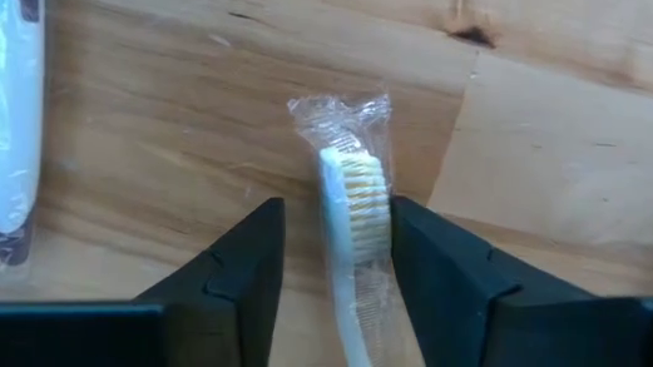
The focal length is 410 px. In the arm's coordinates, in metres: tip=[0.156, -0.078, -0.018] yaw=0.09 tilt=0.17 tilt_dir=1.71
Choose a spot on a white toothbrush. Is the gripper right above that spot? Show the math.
White toothbrush: pixel (352, 211)
Going straight down, the gripper lands at: (343, 211)
Error right in the image ~ 0.001 m
Error up in the image ~ 0.002 m
Image right, in the arm's axes = (cos(yaw), sin(yaw)) = (cos(0.09), sin(0.09)) = (0.996, 0.090)
Image up, in the arm's axes = (-sin(yaw), cos(yaw)) = (-0.090, 0.996)
Move = error right * image right + error up * image up = 0.001 * (0.996, 0.090) + 0.002 * (-0.090, 0.996) = (0.001, 0.002) m
Target = tip + move = (0.156, -0.078) + (0.001, 0.002) = (0.157, -0.076) m
Length of the move = sqrt(0.001**2 + 0.002**2) = 0.002 m
Lined up (within 0.02 m)? 0.002 < 0.02, so yes
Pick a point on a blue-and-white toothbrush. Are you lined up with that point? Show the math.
Blue-and-white toothbrush: pixel (5, 104)
Going straight down, the gripper lands at: (343, 211)
Error right in the image ~ -0.079 m
Error up in the image ~ 0.029 m
Image right, in the arm's axes = (cos(yaw), sin(yaw)) = (cos(0.09), sin(0.09)) = (0.996, 0.090)
Image up, in the arm's axes = (-sin(yaw), cos(yaw)) = (-0.090, 0.996)
Move = error right * image right + error up * image up = -0.079 * (0.996, 0.090) + 0.029 * (-0.090, 0.996) = (-0.081, 0.022) m
Target = tip + move = (0.156, -0.078) + (-0.081, 0.022) = (0.075, -0.056) m
Length of the move = sqrt((-0.081)**2 + 0.022**2) = 0.084 m
Lined up (within 0.02 m)? 0.084 >= 0.02, so no
